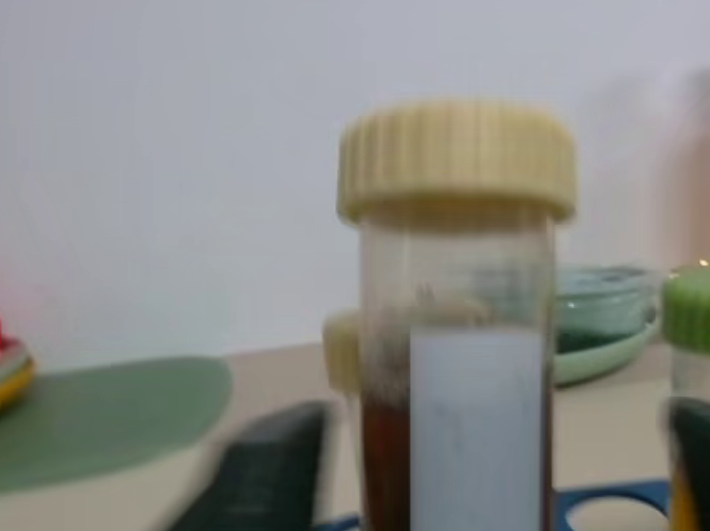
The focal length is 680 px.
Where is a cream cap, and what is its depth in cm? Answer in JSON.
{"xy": [440, 148], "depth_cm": 8.1}
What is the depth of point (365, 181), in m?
0.086
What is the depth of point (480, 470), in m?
0.085
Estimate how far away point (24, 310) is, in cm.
51.3
